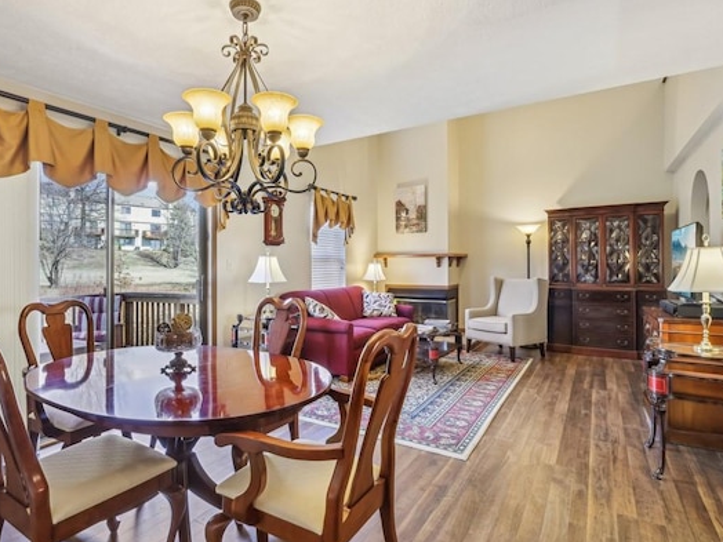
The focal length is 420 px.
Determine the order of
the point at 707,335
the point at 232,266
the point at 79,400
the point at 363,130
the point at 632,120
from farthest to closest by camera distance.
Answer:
1. the point at 632,120
2. the point at 232,266
3. the point at 363,130
4. the point at 707,335
5. the point at 79,400

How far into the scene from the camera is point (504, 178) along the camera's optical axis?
670 cm

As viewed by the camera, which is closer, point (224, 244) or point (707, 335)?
point (707, 335)

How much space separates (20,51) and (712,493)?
434 centimetres

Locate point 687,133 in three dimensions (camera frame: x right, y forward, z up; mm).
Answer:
(3195, 4372, 1359)

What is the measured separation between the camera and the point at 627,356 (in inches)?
216

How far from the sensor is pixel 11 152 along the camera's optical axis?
7.96ft

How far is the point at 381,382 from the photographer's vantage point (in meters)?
1.26

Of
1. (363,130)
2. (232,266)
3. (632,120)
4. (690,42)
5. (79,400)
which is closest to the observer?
(79,400)

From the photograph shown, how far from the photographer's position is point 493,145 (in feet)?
22.3

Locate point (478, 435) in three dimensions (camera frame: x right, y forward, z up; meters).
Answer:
(0.81, 3.07, -1.16)

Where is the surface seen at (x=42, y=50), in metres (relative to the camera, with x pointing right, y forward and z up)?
(-1.69, 2.13, 1.17)

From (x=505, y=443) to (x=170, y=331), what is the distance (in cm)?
232

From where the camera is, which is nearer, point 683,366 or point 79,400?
point 79,400

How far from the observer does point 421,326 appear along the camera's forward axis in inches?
199

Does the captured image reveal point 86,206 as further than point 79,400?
Yes

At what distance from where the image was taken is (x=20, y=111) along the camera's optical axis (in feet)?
8.33

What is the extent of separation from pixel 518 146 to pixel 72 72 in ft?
19.4

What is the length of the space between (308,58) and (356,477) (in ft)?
6.80

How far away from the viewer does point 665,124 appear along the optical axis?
223 inches

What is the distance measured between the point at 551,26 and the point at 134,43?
6.75 ft

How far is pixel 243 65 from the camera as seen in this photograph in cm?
198

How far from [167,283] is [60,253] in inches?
38.9
